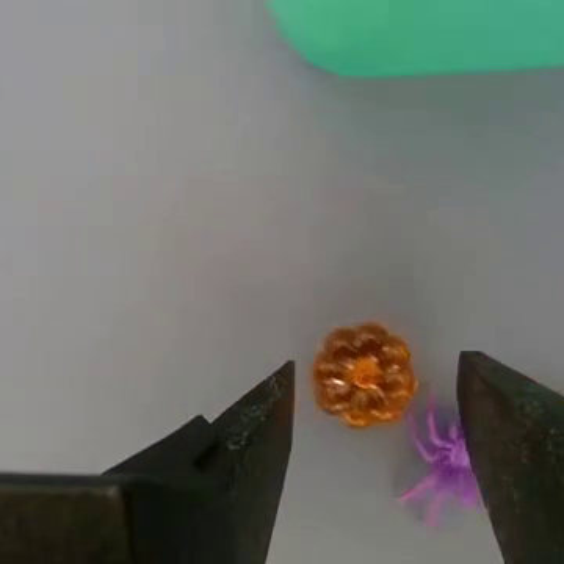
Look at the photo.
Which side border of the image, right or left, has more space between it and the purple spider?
Left
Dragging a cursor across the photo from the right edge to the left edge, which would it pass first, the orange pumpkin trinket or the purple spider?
The purple spider
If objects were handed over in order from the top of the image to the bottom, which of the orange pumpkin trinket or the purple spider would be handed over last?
The purple spider
